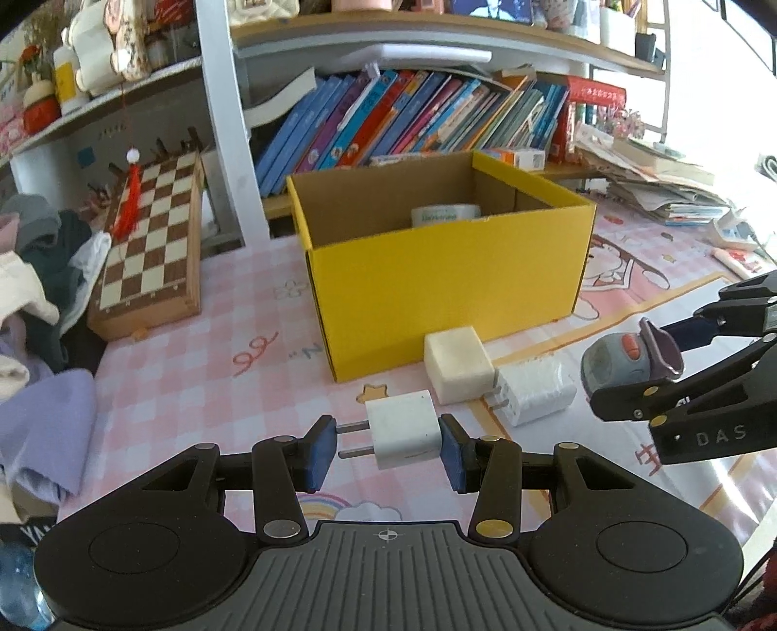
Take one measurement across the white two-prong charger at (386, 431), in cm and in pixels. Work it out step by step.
True size ≈ 2.8 cm
Edges: (381, 398), (393, 466)
Size in pixels = √((393 − 381)² + (466 − 398)²) = 69 px
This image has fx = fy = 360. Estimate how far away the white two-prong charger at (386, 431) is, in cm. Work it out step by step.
Depth = focal length × true size / size in pixels = 360 × 2.8 / 69 = 14.6 cm
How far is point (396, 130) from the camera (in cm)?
54.5
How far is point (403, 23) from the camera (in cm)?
39.6
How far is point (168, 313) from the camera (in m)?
0.352
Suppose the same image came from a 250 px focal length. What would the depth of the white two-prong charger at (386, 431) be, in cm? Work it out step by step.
Depth = focal length × true size / size in pixels = 250 × 2.8 / 69 = 10.1 cm
